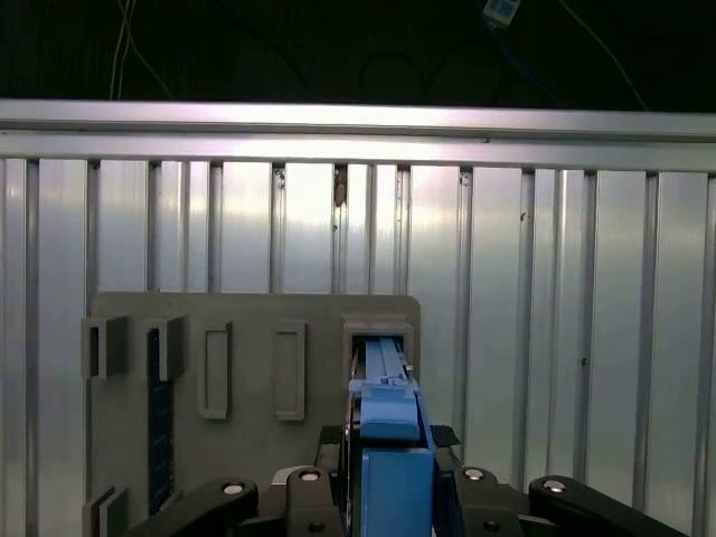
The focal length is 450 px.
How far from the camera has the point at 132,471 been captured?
281mm

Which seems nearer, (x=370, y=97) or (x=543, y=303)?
(x=543, y=303)

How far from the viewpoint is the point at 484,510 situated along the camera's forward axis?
9.5 cm

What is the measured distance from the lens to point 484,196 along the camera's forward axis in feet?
0.936

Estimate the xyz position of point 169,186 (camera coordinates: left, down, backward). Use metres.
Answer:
(0.120, -0.056, -0.286)

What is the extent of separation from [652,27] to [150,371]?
139.6 cm

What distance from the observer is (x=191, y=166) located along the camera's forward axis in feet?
0.936

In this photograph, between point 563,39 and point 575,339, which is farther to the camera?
point 563,39

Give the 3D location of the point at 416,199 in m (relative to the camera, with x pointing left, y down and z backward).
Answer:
(-0.039, -0.047, -0.285)

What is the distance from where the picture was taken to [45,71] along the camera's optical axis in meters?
1.122

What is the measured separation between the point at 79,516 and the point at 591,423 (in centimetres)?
34.2

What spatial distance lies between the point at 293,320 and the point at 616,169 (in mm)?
227

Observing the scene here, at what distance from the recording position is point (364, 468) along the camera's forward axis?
124 mm

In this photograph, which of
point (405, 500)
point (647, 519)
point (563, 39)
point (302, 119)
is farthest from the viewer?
point (563, 39)

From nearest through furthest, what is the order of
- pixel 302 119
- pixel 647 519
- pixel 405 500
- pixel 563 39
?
pixel 647 519, pixel 405 500, pixel 302 119, pixel 563 39

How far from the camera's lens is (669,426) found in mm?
288

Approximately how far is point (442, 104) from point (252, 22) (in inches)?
20.57

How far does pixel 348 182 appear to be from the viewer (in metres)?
0.286

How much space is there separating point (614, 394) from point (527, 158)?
164mm

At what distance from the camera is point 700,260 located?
0.285m

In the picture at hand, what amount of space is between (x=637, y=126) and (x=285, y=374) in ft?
0.887

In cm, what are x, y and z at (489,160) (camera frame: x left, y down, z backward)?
(-8.6, -7.2, -28.3)
